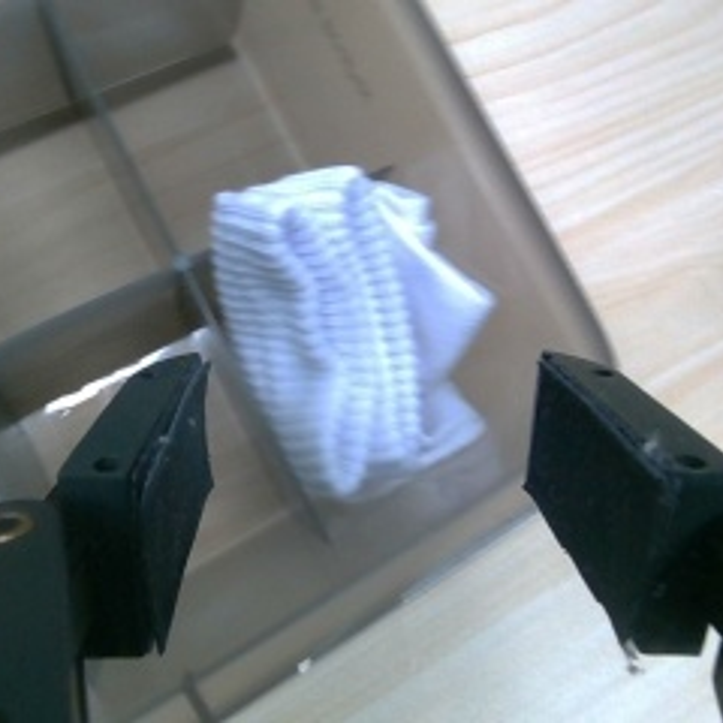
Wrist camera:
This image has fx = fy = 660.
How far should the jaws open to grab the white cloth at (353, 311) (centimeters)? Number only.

5.2

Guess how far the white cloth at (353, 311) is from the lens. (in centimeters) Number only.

13.9

